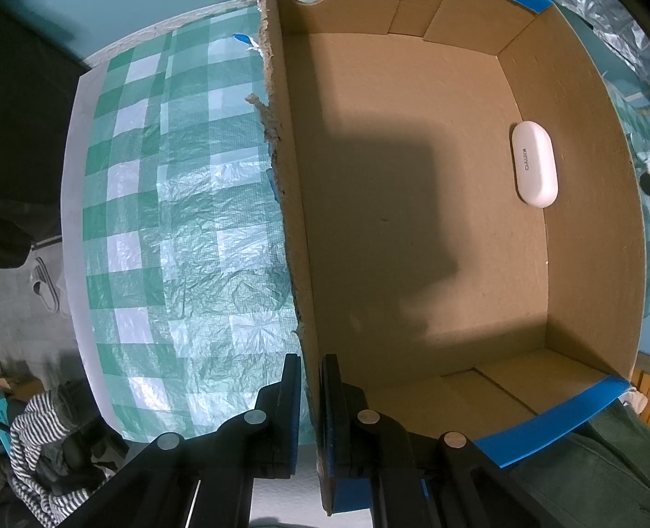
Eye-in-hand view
distance camera pixel (516, 193)
Say it as you would aloud. Answer: Eight inches.
How far off is pixel (154, 320) from whoever took this picture? Say it as you would aloud. Answer: Seven inches.
Tell me how far into the scene pixel (428, 95) sits, measured from the camera. Say it as you would aloud. Answer: Eight inches.
